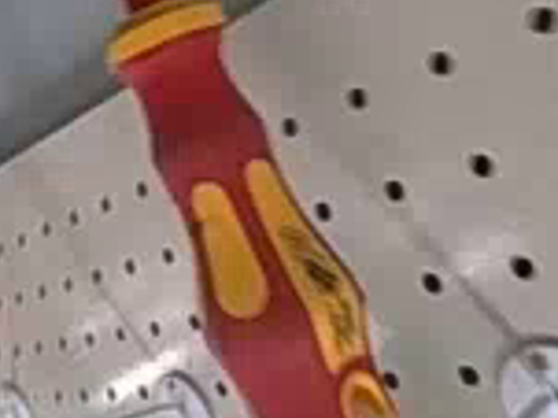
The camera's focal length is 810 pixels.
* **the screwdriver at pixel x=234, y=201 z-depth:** 15.2 cm
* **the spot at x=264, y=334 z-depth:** 14.9 cm
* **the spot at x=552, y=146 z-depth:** 20.8 cm
